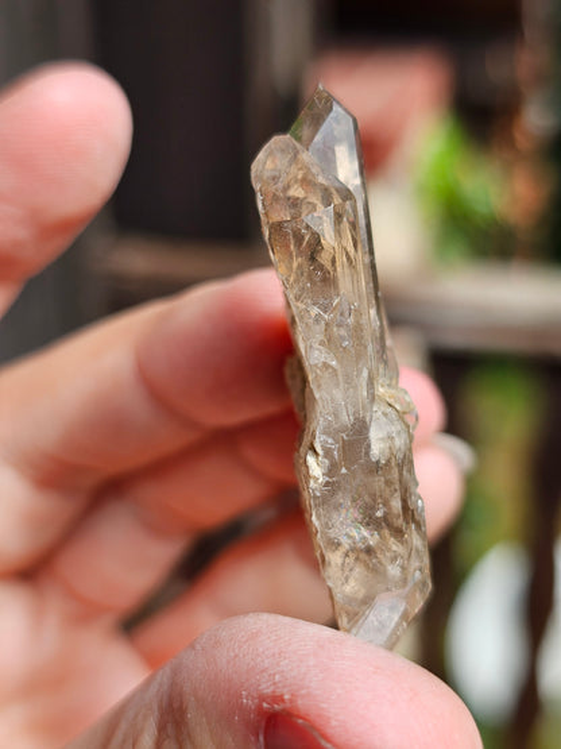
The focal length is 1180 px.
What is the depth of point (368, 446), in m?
0.114
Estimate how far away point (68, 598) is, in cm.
15.0
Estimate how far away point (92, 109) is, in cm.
12.2
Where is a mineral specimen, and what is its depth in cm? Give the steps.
Position in the image: (345, 375)
Edge pixels: (313, 96), (386, 643)
Span in pixels = sqrt((386 - 313)^2 + (643 - 96)^2) = 552 px
True span: about 5.3 cm
Distance = focal length * true span / span in pixels = 1180 * 5.3 / 552 = 11.3 cm
